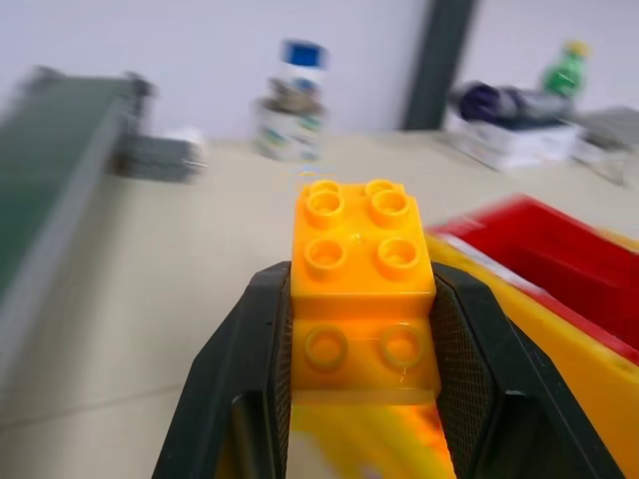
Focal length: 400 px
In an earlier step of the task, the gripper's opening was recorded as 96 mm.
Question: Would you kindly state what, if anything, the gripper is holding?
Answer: The gripper is holding an orange toy building-brick piece.

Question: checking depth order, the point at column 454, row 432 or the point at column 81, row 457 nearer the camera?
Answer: the point at column 454, row 432

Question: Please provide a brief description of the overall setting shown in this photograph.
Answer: The photograph shows a pale work surface in front of a light-coloured wall, with the background out of focus. A long green surface with a grey edge lies on the left, and red and yellow containers are on the right. Several blurred items, including a green bottle and a container with a blue top, stand towards the back.

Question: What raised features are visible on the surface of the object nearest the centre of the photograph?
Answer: Its surface bears round, raised studs with recessed centres.

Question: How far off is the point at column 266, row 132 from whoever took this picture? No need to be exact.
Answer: 50 centimetres

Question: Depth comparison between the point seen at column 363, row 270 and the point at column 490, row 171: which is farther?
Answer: the point at column 490, row 171

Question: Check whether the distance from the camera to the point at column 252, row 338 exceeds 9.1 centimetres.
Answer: nope

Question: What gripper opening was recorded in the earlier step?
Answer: 96 mm

